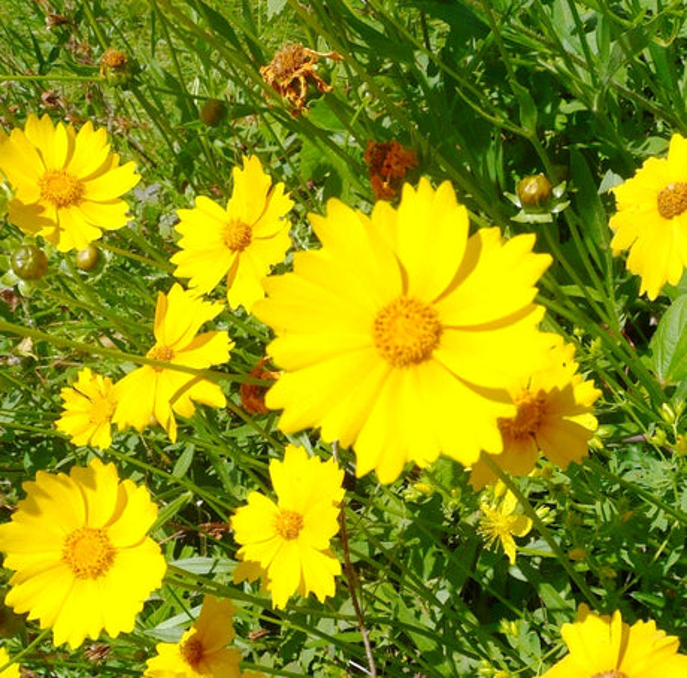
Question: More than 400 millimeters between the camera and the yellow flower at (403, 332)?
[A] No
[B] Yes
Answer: [A] No

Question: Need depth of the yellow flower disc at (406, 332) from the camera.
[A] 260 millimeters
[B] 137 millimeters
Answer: [A] 260 millimeters

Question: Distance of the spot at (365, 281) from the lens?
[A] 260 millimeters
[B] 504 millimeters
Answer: [A] 260 millimeters

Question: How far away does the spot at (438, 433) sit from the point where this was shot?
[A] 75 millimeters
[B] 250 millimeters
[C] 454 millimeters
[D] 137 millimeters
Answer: [B] 250 millimeters

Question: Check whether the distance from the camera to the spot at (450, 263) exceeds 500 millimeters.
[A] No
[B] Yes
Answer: [A] No

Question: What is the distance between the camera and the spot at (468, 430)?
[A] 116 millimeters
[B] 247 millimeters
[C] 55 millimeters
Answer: [B] 247 millimeters

